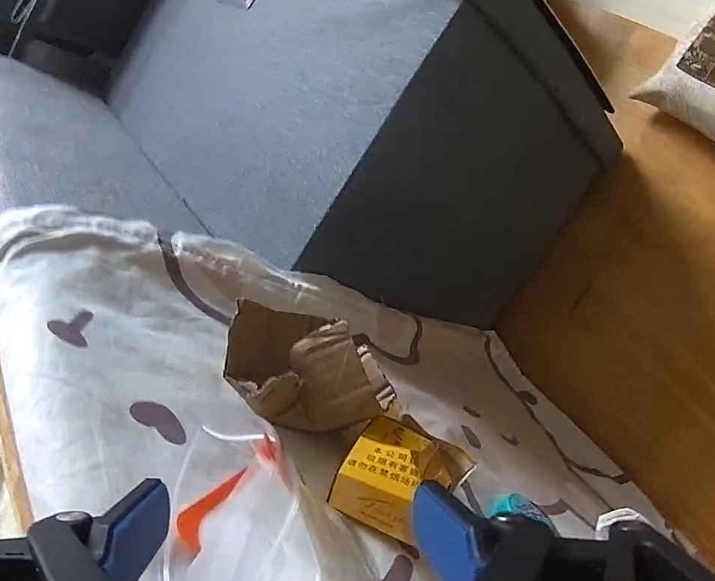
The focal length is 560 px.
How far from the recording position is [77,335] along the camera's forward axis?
0.244m

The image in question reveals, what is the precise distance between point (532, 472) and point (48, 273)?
1.390 feet

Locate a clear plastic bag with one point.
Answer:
(263,551)

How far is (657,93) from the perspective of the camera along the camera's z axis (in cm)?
58.9

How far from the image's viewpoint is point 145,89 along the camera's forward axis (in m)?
0.766

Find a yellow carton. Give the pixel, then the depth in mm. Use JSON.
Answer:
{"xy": [386, 476], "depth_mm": 259}

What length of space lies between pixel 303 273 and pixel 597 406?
403mm

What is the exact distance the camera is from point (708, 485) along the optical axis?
1.694ft

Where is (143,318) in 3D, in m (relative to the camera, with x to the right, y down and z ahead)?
(-0.119, 0.014, 0.294)

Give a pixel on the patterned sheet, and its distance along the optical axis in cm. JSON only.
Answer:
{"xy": [101, 338], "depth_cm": 25.5}

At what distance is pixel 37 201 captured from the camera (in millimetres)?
379

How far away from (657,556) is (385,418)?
231 millimetres

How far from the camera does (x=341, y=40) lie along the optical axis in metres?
0.489

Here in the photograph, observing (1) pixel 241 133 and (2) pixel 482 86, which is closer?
(2) pixel 482 86

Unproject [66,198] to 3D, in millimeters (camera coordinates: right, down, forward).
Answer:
(-239, -83, 416)

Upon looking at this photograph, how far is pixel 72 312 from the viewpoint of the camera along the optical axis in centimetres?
25.6

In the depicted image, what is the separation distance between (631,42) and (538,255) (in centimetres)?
35.8

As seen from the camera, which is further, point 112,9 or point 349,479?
point 112,9

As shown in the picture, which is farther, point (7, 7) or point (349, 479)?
point (7, 7)

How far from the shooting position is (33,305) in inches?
9.66
